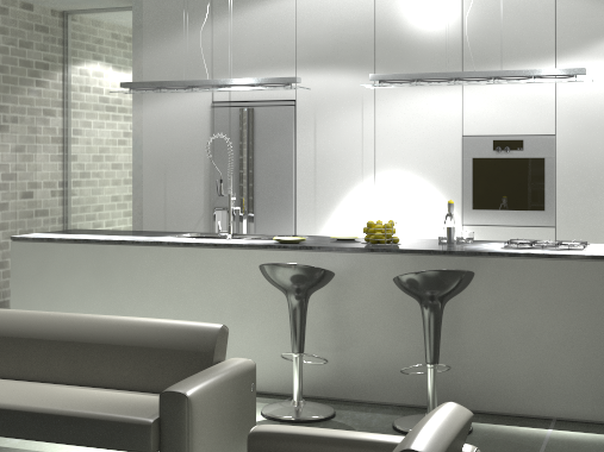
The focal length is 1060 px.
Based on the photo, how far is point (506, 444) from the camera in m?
5.85

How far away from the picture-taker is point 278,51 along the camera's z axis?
346 inches

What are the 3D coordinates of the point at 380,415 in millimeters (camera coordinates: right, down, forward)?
(464, 1130, 6440)

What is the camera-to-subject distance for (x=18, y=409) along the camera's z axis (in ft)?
15.6

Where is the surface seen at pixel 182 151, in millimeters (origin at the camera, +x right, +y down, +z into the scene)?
(-1034, -646, 9107)

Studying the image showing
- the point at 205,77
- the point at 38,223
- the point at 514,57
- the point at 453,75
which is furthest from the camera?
the point at 38,223

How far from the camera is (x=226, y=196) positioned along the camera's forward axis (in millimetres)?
8958

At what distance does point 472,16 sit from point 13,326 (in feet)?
14.7

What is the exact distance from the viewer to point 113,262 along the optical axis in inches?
285

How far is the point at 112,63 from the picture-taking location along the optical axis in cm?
1000

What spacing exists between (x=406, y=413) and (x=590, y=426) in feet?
3.44

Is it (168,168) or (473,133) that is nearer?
(473,133)

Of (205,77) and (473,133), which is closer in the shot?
(473,133)

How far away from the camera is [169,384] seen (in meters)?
5.22

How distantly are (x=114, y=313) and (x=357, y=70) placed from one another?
287 centimetres

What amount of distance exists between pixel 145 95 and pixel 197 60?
1.89 ft

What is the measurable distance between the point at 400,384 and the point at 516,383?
0.70 meters

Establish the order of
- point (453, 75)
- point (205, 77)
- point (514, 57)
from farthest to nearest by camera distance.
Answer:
point (205, 77) → point (514, 57) → point (453, 75)

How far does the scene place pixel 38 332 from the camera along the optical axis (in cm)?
551

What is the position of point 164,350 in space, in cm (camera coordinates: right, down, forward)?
(-68, 62, 526)

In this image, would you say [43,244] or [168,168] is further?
[168,168]

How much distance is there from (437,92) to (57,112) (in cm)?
385

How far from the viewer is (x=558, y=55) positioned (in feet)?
26.5
